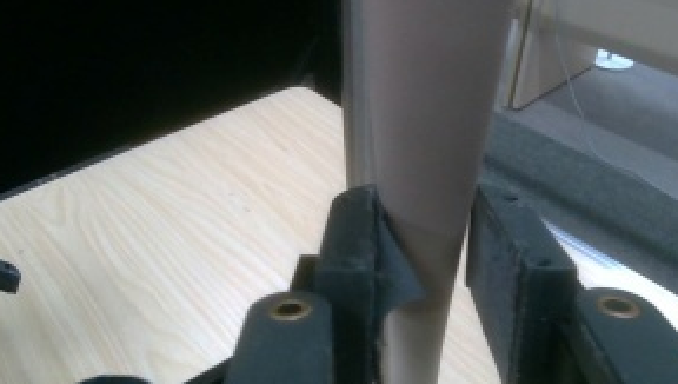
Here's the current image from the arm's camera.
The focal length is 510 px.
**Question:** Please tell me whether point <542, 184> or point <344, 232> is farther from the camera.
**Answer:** point <542, 184>

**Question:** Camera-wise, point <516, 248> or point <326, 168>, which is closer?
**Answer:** point <516, 248>

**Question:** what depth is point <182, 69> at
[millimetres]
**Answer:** 1251 millimetres

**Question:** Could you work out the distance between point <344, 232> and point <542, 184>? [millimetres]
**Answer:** 1693 millimetres

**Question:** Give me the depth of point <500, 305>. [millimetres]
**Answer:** 80 millimetres

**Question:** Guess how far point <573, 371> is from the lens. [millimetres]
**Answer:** 68 millimetres

